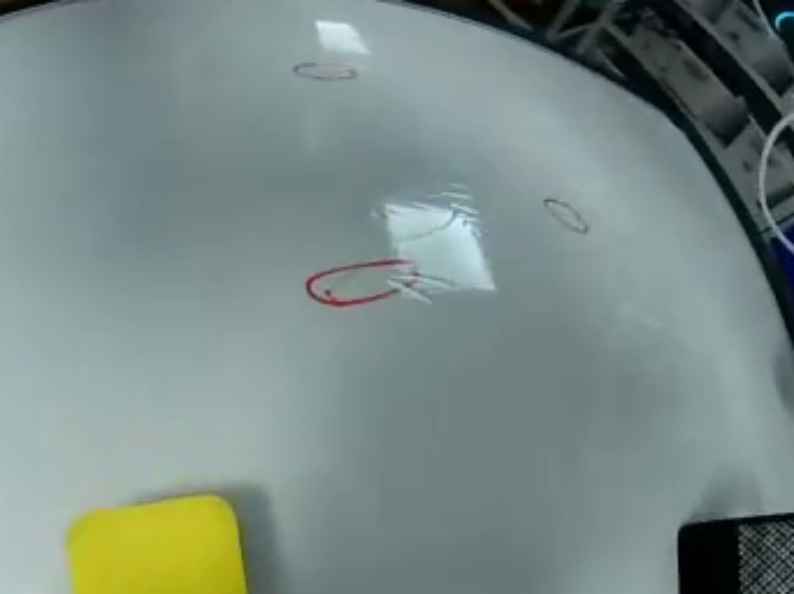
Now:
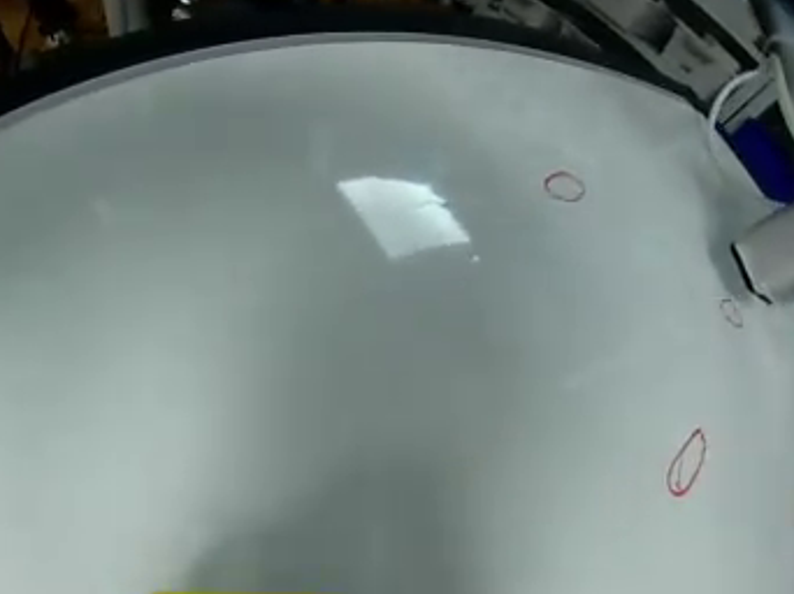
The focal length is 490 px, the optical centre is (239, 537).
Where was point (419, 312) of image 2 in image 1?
[60, 139]
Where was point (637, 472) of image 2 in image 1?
[245, 261]
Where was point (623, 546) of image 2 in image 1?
[185, 319]
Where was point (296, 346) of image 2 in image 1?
out of view
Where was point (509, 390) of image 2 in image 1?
[103, 183]
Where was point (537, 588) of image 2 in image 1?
[45, 327]
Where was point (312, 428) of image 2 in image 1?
out of view
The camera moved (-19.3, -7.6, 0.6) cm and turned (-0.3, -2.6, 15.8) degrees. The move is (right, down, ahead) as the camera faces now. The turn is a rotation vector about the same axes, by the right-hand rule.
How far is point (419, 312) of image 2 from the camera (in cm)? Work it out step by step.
Same point in image 1: (60, 139)
Lens distortion: too large to triangulate
Depth by eye ≈ 16.1 cm
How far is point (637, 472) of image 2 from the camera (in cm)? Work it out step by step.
Same point in image 1: (245, 261)
Lens distortion: too large to triangulate
Depth by eye ≈ 16.0 cm
